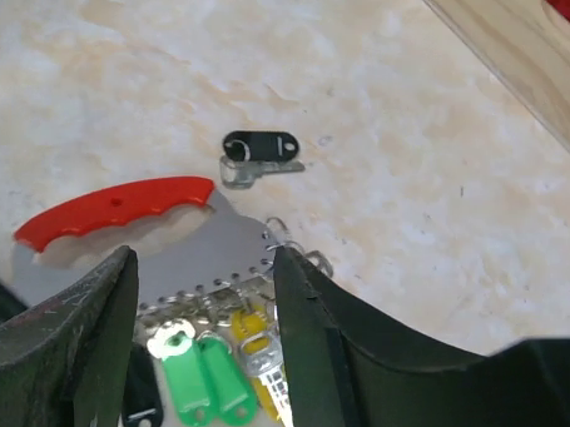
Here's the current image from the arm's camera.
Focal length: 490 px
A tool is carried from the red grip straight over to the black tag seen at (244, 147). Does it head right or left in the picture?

right

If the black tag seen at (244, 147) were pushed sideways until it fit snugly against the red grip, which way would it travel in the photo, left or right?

left

